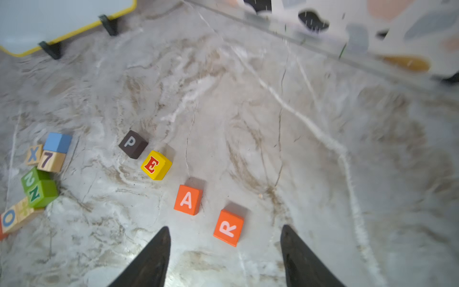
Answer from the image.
Prompt: In the photo, does the block at pixel (133,145) need to be moved right or left to come in line with the stationary gripper?
(A) left
(B) right
Response: (B) right

Prompt: Is the cube at pixel (156,164) right or left of the gripper's fingertips from this viewpoint?
(A) right
(B) left
Response: (B) left

Prompt: Is the gripper's fingertip position short of the block at pixel (133,145) after moving 0.3 m forward?
(A) No
(B) Yes
Response: (A) No

